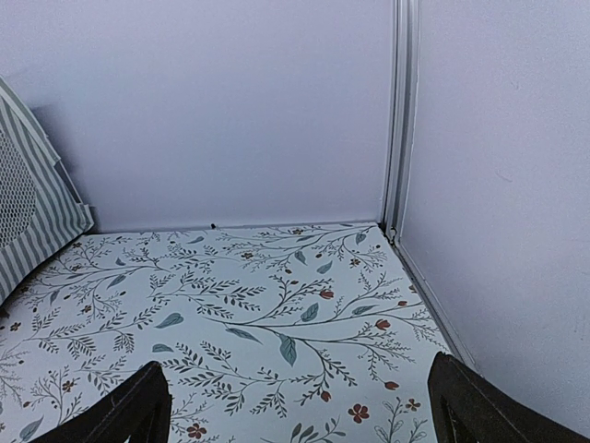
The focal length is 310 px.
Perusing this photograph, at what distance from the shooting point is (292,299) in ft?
1.11

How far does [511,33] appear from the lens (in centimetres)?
20.0

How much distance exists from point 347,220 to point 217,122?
267 millimetres

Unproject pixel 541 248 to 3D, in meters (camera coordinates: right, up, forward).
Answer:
(0.197, -0.023, 0.200)

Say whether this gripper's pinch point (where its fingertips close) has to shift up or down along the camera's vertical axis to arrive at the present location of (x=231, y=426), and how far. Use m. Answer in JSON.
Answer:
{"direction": "down", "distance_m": 0.106}

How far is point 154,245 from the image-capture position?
1.431ft

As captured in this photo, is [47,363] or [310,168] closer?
[47,363]

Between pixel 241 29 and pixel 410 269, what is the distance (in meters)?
0.41

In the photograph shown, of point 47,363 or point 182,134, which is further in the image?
point 182,134

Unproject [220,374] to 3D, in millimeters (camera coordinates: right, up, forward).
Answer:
(-67, -135, 247)

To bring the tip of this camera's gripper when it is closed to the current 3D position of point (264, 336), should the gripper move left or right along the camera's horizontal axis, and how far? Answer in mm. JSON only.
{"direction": "left", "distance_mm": 33}

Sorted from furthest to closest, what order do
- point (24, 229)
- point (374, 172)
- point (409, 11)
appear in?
point (374, 172), point (409, 11), point (24, 229)

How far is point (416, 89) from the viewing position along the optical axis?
411mm

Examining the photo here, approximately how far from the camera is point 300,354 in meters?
0.27

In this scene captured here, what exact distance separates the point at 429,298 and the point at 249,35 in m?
0.43

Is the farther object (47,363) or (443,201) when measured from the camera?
(443,201)

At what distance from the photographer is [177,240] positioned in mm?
451

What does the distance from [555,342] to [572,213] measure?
0.330ft

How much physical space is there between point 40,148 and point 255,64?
36.2cm

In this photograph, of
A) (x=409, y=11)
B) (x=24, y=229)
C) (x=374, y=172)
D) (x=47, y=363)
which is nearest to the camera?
(x=47, y=363)

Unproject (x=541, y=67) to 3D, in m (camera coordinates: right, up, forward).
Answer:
(0.194, 0.120, 0.176)

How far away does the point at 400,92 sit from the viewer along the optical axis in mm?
425

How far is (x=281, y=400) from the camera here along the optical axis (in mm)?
226

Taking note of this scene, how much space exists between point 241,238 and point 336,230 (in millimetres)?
143

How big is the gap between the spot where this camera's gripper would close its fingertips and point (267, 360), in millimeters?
187

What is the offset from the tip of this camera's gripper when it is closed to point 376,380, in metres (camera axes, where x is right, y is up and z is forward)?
(0.067, -0.085, 0.146)

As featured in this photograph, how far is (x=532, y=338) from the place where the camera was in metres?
0.20
